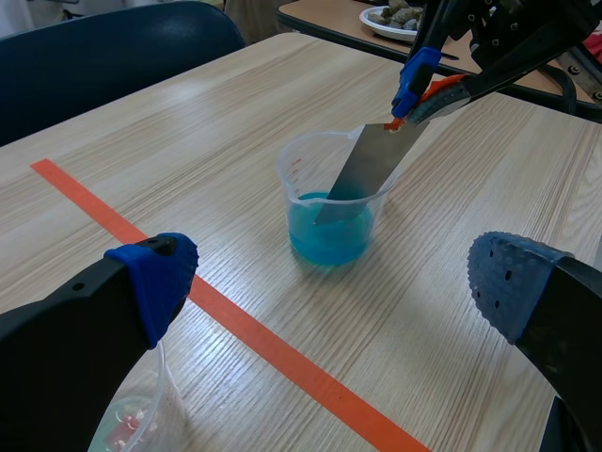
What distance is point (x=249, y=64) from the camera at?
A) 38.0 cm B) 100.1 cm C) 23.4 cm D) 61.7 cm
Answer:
D
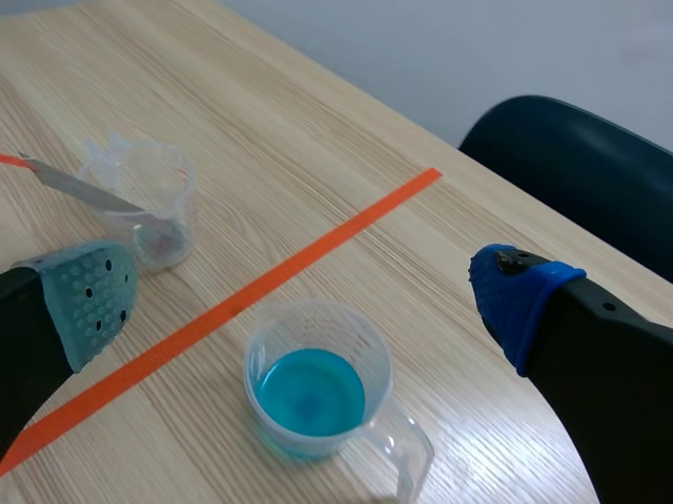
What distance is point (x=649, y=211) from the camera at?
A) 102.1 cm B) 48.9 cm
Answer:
B
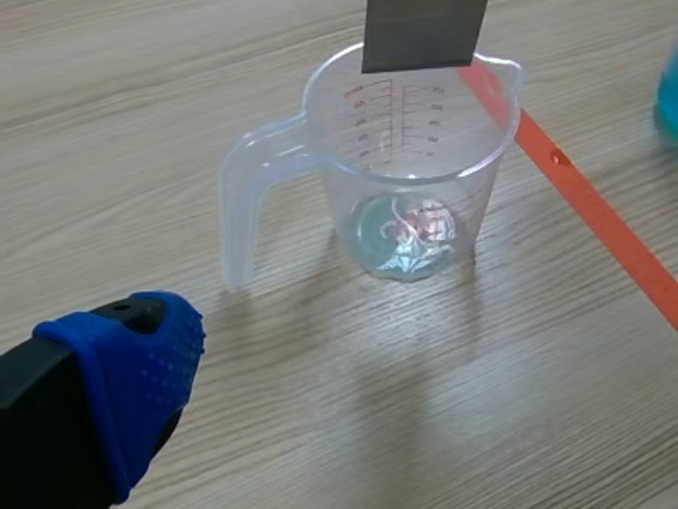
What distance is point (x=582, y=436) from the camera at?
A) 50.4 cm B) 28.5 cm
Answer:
B
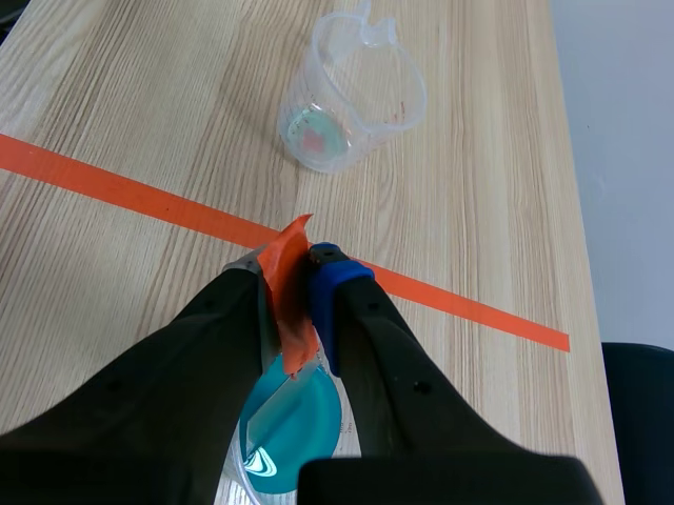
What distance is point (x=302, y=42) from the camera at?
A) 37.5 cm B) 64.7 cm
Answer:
A
